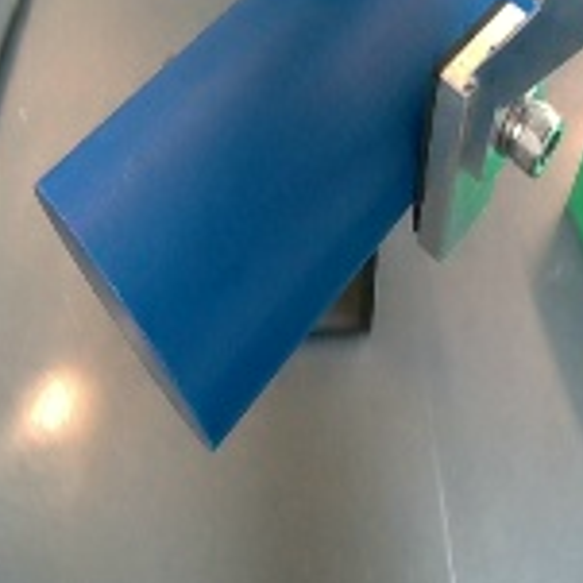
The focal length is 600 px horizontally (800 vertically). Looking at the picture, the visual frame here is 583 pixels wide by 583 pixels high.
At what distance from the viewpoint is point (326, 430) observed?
27.8cm

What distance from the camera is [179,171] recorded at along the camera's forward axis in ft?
0.342

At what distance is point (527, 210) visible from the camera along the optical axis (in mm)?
322

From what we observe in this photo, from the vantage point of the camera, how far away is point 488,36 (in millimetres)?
104

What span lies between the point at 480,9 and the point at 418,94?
0.022 metres

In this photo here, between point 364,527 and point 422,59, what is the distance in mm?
178

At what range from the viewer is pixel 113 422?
287 millimetres

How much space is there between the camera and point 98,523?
268 millimetres

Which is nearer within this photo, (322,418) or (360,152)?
(360,152)

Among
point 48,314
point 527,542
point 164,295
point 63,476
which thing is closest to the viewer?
point 164,295

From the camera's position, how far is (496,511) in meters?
0.257

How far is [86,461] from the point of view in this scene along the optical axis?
280 millimetres

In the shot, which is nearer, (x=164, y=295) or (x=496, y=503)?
(x=164, y=295)

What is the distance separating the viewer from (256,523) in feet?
0.863

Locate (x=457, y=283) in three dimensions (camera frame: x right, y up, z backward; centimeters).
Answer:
(8.6, 0.3, -30.6)

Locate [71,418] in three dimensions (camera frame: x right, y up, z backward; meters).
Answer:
(-0.102, -0.044, -0.290)

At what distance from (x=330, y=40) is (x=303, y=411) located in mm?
186

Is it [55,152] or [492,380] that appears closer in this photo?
[492,380]

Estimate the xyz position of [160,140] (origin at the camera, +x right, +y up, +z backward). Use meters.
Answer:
(-0.023, 0.020, -0.107)

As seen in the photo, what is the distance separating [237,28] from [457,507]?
0.643 ft

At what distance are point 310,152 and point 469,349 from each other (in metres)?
0.203

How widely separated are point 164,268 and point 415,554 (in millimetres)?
188

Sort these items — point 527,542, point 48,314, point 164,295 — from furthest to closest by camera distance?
point 48,314 > point 527,542 > point 164,295
